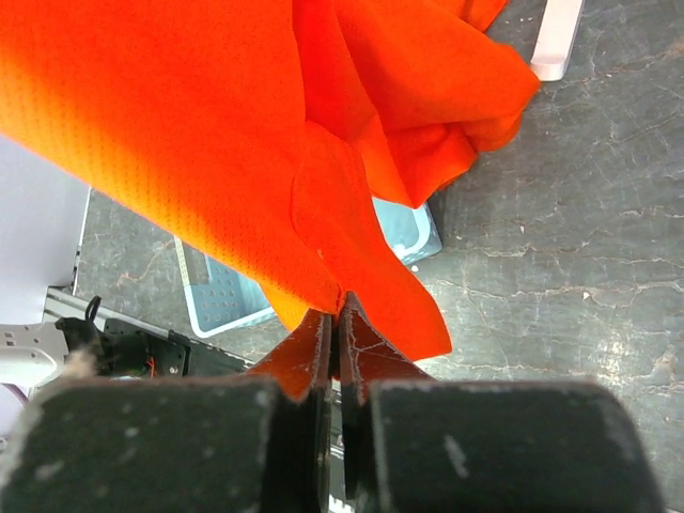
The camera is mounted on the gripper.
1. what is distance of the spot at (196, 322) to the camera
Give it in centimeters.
47.1 cm from the camera.
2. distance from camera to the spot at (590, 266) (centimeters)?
It's about 36.1 cm away.
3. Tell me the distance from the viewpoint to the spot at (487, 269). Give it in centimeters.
About 40.4 cm from the camera.
